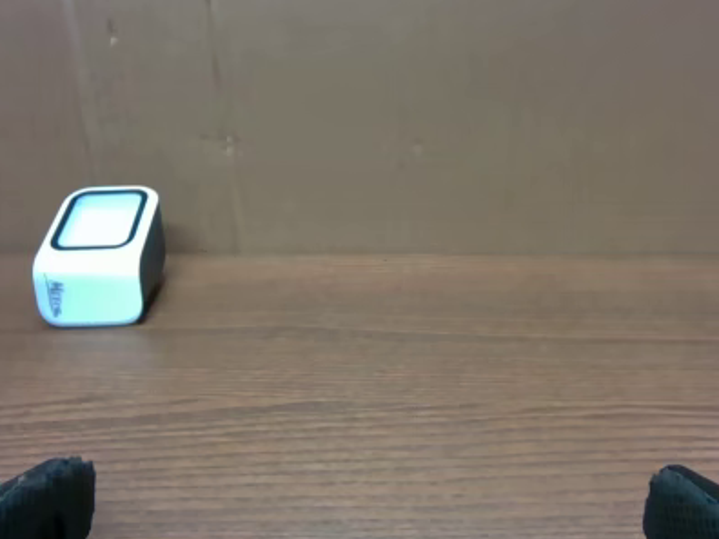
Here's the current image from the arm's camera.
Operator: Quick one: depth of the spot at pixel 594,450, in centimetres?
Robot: 35.7 centimetres
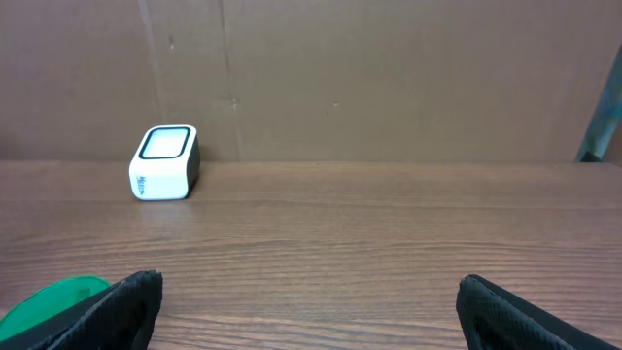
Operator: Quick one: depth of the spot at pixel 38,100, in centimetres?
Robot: 62.7 centimetres
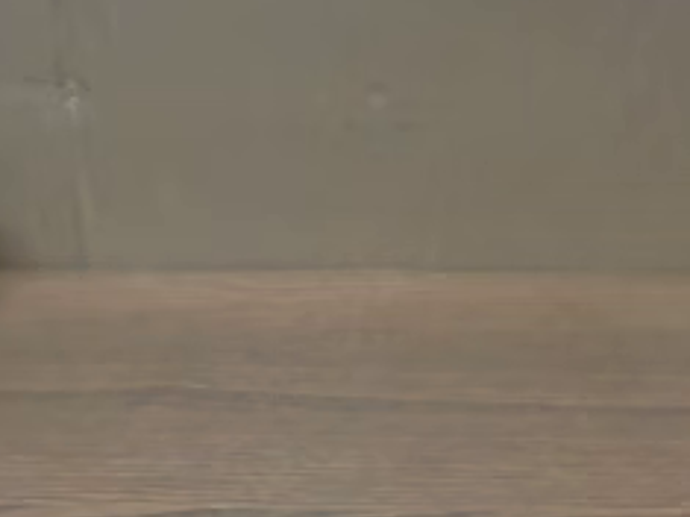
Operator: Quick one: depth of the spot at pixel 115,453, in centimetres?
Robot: 43.9 centimetres
